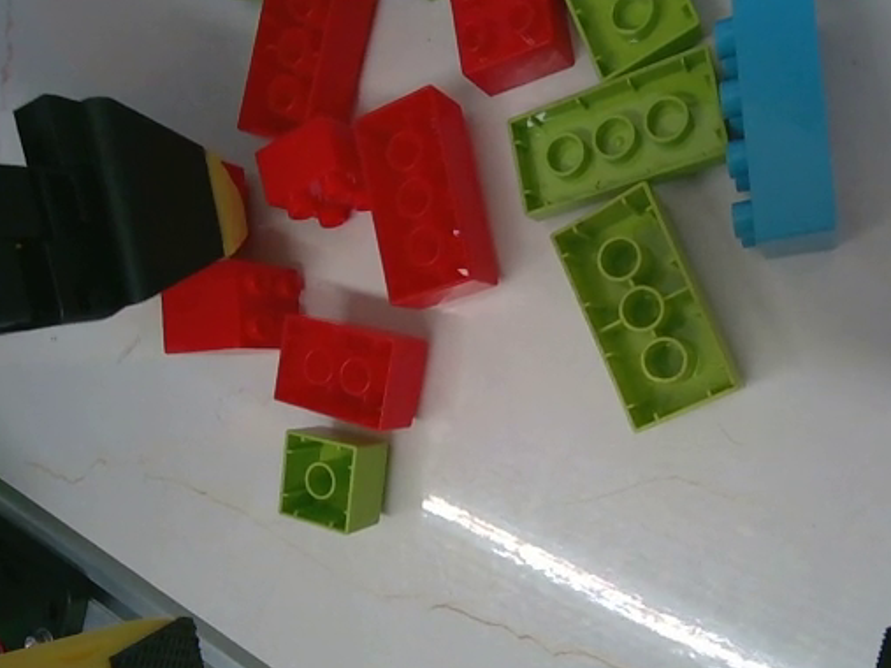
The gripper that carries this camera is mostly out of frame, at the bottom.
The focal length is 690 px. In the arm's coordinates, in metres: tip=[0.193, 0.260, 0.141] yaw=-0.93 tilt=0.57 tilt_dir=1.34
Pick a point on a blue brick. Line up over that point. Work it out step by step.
Blue brick: pixel (779, 111)
Where the gripper would land: (696, 504)
Error right in the image ≈ 0.024 m
Error up in the image ≈ 0.104 m
Image right, in the arm's axes = (cos(yaw), sin(yaw)) = (cos(-0.93), sin(-0.93)) = (0.598, -0.802)
Image up, in the arm's axes = (-sin(yaw), cos(yaw)) = (0.802, 0.598)
Move = error right · image right + error up · image up = 0.024 · (0.598, -0.802) + 0.104 · (0.802, 0.598) = (0.098, 0.043) m
New position = tip + move = (0.193, 0.260) + (0.098, 0.043) = (0.291, 0.303) m
Length of the move = √(0.098² + 0.043²) = 0.107 m
Lined up before the move (within 0.02 m)? 0.107 ≥ 0.02, so no
